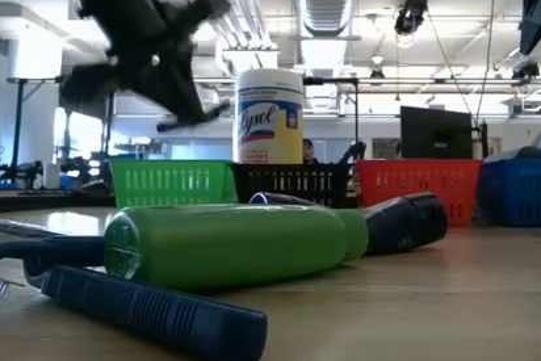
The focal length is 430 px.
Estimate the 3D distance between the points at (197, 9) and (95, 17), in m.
0.10
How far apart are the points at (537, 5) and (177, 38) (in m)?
0.35
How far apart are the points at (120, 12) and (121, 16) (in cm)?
0.4
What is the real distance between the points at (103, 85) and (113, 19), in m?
0.08
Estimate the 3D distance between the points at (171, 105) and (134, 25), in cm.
8.1
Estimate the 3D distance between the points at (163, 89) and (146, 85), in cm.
1.8
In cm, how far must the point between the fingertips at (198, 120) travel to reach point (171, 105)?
3.2
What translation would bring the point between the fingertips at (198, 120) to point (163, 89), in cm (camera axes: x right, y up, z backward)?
-3.0, 2.9, 1.9
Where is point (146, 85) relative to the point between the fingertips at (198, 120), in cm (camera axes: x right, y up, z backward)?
-4.1, 3.1, 3.3
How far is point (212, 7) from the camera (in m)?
0.37
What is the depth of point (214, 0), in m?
0.37
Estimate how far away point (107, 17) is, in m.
0.39
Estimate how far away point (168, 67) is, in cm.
39.9
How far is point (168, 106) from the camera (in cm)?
42.5
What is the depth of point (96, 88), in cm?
41.5
